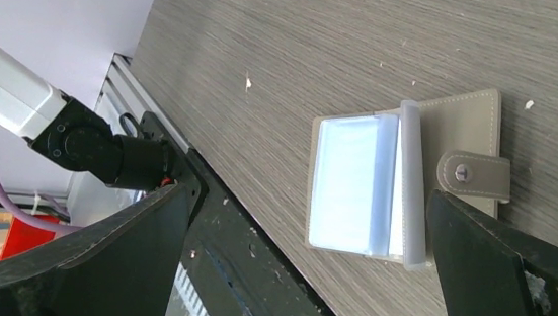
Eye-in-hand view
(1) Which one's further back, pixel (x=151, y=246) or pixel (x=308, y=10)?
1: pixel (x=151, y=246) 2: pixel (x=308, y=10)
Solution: 2
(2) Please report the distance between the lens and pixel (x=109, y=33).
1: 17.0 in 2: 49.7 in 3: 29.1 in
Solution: 3
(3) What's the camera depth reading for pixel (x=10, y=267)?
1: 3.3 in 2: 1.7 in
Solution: 1
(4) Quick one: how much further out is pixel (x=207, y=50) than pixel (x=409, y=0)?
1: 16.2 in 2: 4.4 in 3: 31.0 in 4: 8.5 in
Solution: 4
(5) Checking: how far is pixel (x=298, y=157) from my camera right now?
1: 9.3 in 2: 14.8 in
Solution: 2
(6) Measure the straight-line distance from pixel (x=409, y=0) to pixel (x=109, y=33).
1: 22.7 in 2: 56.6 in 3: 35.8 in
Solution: 1
